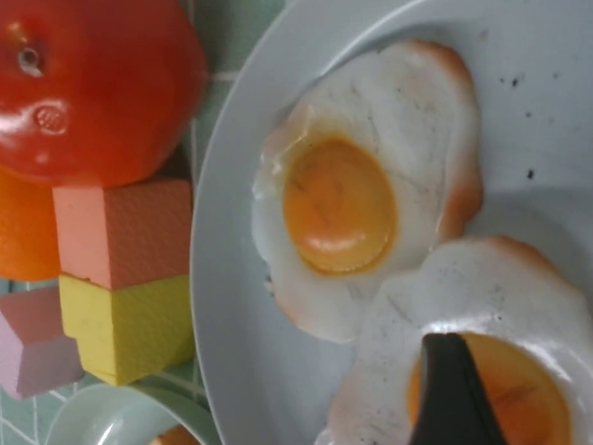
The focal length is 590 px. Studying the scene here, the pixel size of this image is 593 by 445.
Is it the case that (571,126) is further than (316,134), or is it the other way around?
(316,134)

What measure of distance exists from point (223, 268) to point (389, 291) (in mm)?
73

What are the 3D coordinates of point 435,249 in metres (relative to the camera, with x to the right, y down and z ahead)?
(0.033, 0.006, 0.136)

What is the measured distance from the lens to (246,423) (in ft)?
0.64

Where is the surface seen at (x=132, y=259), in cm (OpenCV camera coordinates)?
(-5.8, 1.3, 21.0)

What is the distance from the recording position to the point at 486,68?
139 millimetres

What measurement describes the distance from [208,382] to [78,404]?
0.10 metres

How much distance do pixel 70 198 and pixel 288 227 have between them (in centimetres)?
8.4

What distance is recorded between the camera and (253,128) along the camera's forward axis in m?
0.18

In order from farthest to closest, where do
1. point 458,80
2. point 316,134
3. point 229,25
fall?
point 229,25, point 316,134, point 458,80

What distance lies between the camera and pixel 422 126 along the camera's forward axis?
5.76 inches

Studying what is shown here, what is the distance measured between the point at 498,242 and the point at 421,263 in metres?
0.03

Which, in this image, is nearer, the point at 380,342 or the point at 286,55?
the point at 380,342

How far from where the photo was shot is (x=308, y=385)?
0.18 meters

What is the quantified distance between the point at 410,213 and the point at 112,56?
0.09 m

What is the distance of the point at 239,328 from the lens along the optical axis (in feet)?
0.65

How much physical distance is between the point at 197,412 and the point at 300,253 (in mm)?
79

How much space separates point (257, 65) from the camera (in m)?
0.17

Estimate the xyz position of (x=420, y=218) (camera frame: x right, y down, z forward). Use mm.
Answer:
(31, -1, 148)

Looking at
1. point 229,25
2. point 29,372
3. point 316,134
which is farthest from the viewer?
point 29,372

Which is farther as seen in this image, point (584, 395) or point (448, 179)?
point (448, 179)

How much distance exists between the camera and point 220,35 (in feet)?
0.65

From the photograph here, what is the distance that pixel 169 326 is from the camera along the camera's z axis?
0.728 feet
